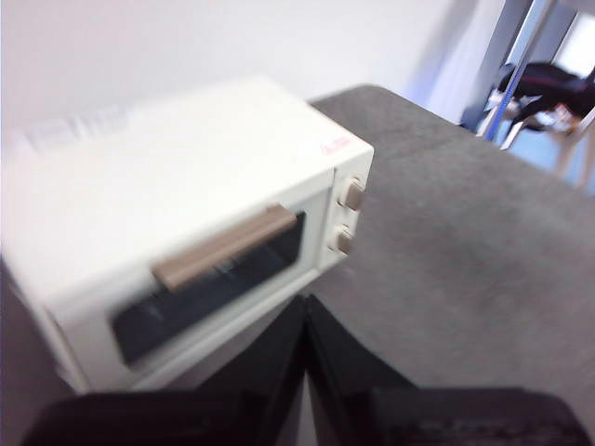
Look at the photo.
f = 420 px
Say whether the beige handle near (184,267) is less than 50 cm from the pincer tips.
Yep.
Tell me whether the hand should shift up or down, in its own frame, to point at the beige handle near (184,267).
Down.
